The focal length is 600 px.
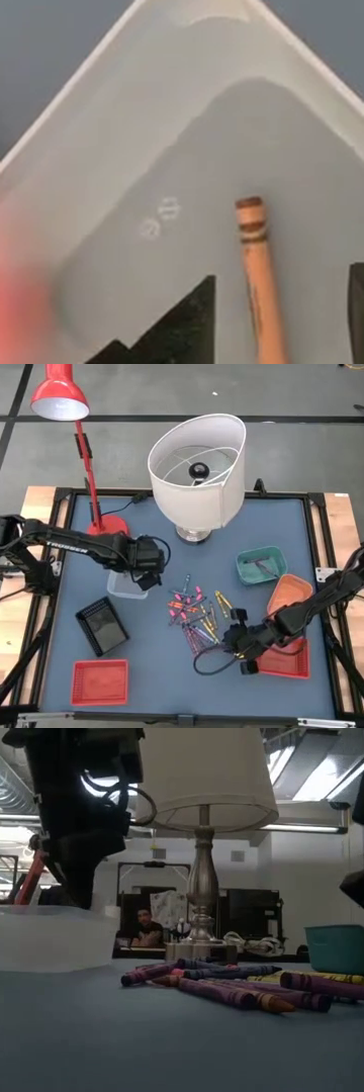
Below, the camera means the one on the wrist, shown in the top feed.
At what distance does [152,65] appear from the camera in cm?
17.3

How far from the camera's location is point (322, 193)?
0.185m

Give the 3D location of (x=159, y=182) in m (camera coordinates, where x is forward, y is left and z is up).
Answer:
(0.203, 0.007, 0.000)

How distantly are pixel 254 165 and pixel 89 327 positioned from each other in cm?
8.1

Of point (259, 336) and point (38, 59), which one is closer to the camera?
point (259, 336)

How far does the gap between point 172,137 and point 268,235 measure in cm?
4.6

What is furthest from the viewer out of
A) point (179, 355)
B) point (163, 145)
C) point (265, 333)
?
point (163, 145)

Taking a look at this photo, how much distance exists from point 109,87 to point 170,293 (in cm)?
7.3

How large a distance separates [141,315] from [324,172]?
0.078 meters

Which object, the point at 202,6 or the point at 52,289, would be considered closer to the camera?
the point at 202,6

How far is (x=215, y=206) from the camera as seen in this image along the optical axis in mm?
196

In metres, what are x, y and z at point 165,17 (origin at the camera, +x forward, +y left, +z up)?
(0.153, 0.004, 0.042)

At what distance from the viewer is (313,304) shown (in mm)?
184

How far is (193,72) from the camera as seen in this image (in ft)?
0.619

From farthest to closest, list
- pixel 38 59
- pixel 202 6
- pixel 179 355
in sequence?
pixel 38 59 → pixel 202 6 → pixel 179 355

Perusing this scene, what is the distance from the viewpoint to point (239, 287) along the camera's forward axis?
0.192 m

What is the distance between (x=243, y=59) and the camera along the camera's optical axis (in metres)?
0.192

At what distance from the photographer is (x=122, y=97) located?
17.9 cm

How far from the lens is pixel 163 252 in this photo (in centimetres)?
20.2

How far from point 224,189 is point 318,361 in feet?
0.202

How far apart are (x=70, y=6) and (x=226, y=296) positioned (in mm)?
117

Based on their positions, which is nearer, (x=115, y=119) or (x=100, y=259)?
(x=115, y=119)

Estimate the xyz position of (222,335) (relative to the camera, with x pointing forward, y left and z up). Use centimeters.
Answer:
(19.3, -1.3, -5.0)
